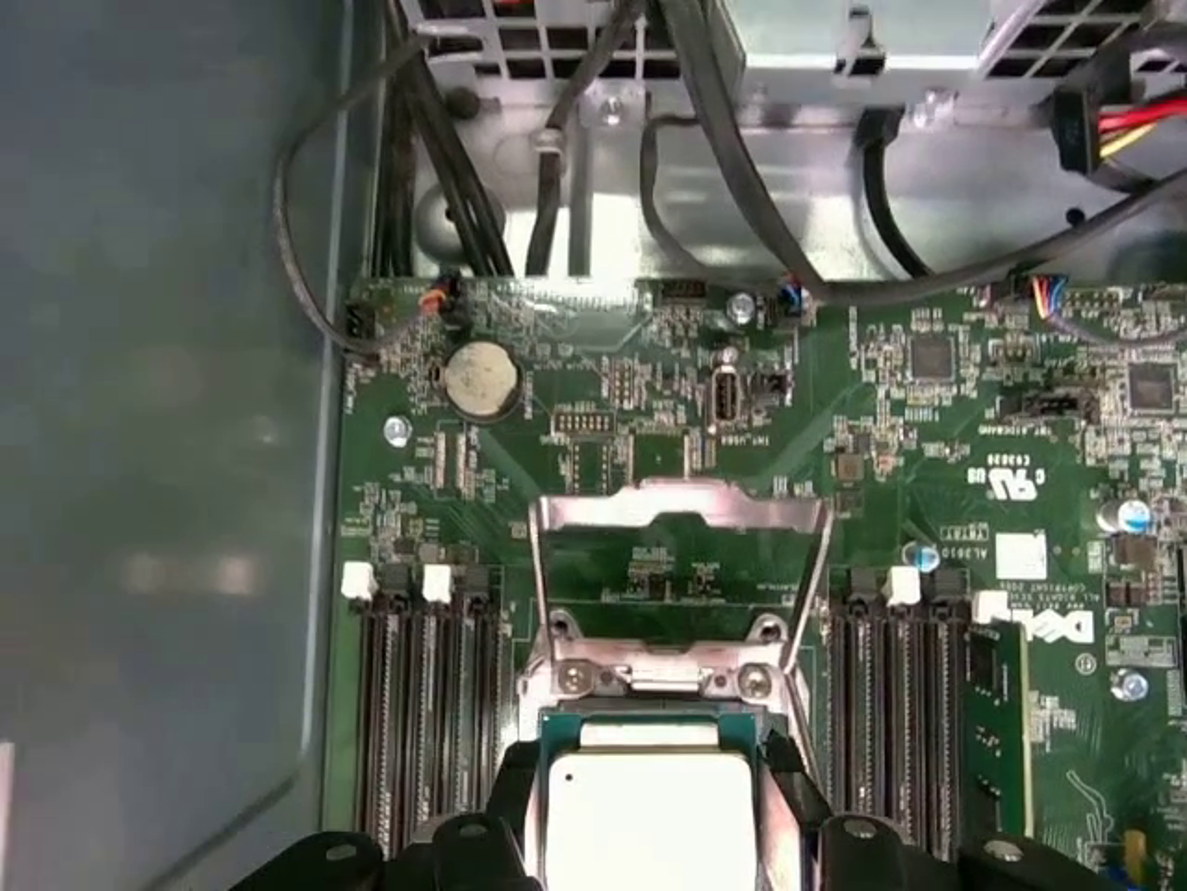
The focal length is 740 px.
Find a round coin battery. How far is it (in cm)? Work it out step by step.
Position in the image: (481, 379)
Opposite edges: (453, 351), (511, 409)
Span in the image = √((511 - 453)² + (409 - 351)²) = 82 px
Physical span ≈ 2.2 cm
Depth = focal length · physical span / span in the image = 740 · 2.2 / 82 = 19.9 cm
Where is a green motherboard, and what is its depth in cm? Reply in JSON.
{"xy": [893, 427], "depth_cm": 19.8}
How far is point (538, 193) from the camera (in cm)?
22.6
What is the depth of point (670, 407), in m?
0.201
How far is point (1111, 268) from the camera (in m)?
0.211
